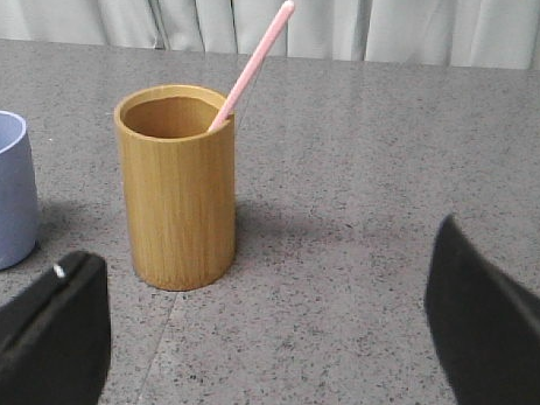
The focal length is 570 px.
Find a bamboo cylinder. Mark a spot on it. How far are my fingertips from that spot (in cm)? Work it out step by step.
Where the fingertips would meet: at (267, 288), depth ≈ 11.7 cm
Bamboo cylinder: at (177, 165), depth ≈ 36.6 cm
Forward = object depth - fingertip depth = 36.6 - 11.7 = 24.9 cm
Right of the fingertips ≈ -5.1 cm
Down from the fingertips ≈ -1.0 cm
Distance = √(forward² + right² + down²) = √(24.9² + (-5.1)² + (-1.0)²) = 25.4 cm
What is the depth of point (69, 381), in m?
0.096
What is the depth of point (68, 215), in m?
0.503
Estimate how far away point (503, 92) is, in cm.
70.8
